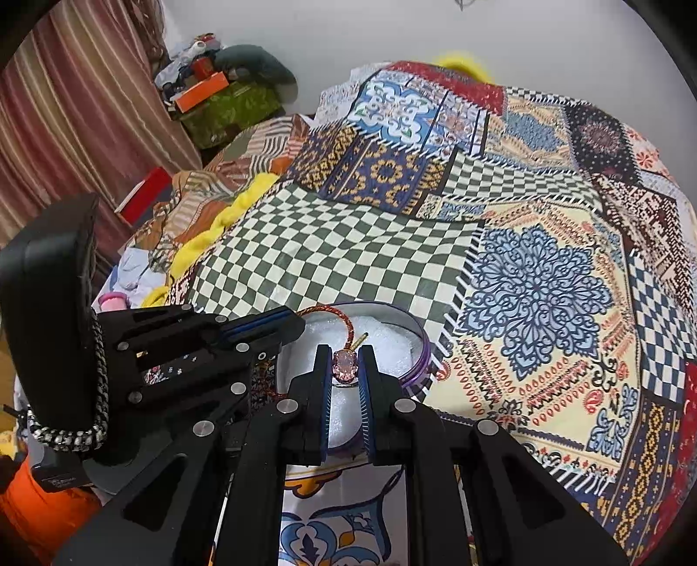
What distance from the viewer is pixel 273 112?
4.295ft

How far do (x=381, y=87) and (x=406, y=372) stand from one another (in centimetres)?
42.7

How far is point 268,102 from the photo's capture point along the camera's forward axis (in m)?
1.239

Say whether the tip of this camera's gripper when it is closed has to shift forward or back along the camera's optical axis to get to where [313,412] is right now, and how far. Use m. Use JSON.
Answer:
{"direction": "back", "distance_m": 0.051}

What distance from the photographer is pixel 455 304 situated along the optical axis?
0.585ft

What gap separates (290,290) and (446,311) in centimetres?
13.4

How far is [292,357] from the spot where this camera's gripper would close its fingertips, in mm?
54

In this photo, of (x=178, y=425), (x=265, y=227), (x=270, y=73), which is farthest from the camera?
(x=270, y=73)

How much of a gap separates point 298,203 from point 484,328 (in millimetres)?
242

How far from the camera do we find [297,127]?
2.472 ft

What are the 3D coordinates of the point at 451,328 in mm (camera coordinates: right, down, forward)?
(76, 28, 173)

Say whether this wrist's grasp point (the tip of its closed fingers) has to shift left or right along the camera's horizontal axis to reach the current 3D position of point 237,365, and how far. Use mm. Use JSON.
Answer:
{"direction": "left", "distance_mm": 50}

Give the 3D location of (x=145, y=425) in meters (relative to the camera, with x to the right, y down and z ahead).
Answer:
(-0.074, 0.052, 0.073)

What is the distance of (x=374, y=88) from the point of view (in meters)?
0.345

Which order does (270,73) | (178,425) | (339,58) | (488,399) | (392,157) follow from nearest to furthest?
1. (178,425)
2. (488,399)
3. (392,157)
4. (339,58)
5. (270,73)

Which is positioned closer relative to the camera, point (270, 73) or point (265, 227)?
point (265, 227)

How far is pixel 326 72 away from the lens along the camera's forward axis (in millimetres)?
1062

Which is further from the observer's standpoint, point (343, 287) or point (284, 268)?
point (284, 268)

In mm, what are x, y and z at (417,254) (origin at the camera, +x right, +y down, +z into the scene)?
(64, -28, 214)

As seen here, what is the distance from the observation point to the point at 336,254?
0.794 ft

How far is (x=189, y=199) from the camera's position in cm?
68.6

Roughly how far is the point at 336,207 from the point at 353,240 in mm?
64

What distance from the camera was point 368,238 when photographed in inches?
9.96

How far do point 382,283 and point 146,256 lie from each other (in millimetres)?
690

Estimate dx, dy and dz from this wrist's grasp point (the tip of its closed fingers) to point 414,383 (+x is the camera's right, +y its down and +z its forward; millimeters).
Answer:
(47, 25, 31)

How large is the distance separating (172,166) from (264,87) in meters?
0.742

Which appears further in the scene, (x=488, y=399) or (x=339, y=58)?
(x=339, y=58)
